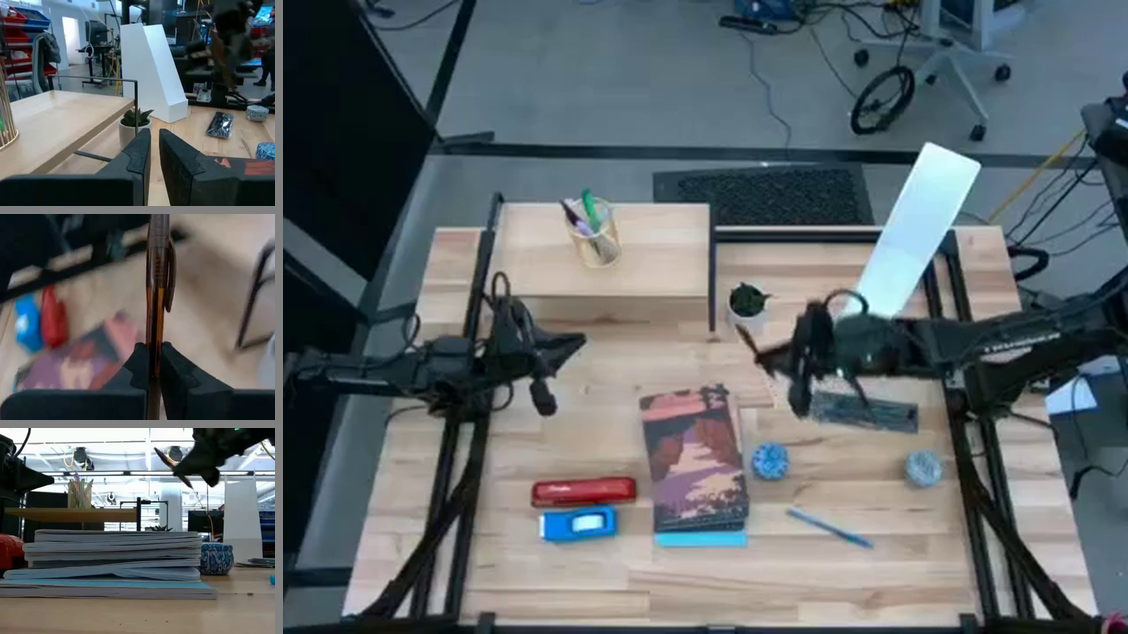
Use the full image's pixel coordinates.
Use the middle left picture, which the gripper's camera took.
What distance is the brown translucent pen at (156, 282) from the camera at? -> Approx. 9 cm.
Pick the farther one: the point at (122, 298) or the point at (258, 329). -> The point at (122, 298).
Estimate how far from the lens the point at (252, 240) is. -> Approx. 27 cm.
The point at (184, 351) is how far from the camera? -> Approx. 33 cm.
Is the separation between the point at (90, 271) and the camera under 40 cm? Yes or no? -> No.
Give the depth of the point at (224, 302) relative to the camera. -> Approx. 39 cm.
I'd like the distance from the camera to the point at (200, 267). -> Approx. 49 cm.
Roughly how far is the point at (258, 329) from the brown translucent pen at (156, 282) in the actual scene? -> Approx. 31 cm.
